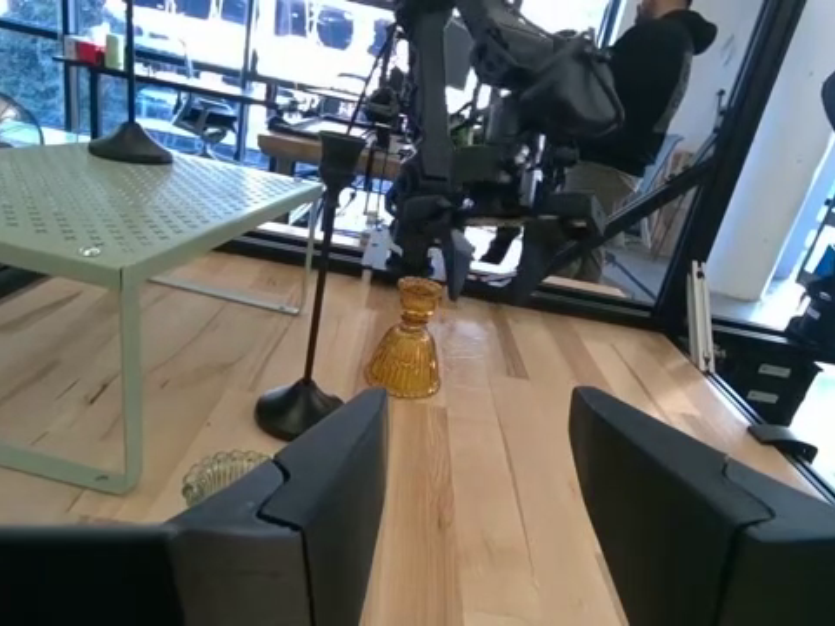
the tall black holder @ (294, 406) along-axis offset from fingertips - 28 cm.
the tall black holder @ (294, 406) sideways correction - Left by 12 cm.
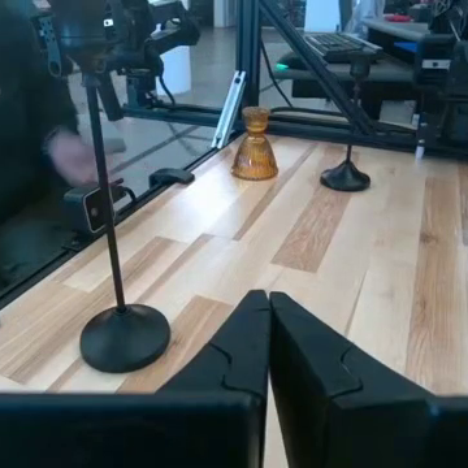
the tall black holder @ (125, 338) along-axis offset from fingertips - 16 cm.
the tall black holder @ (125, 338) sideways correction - Left by 8 cm.
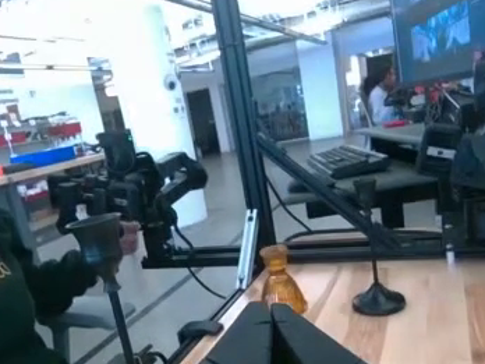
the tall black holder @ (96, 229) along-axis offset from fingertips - 15 cm.
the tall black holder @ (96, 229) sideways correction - Left by 8 cm.
